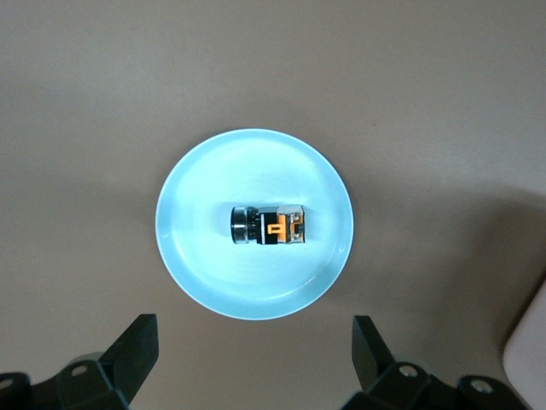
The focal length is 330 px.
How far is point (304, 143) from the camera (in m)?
0.30
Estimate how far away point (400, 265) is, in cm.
34.1
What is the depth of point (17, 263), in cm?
33.6
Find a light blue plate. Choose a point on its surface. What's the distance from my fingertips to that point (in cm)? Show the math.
Where the fingertips would meet: pixel (255, 333), depth: about 16.4 cm
Light blue plate: pixel (241, 166), depth: about 31.4 cm
Forward = object depth - fingertip depth = 31.4 - 16.4 = 15.0 cm
Right of the fingertips: about -2.2 cm
Down from the fingertips: about -10.2 cm
Distance = sqrt(forward^2 + right^2 + down^2) = sqrt(15.0^2 + (-2.2)^2 + (-10.2)^2) = 18.3 cm
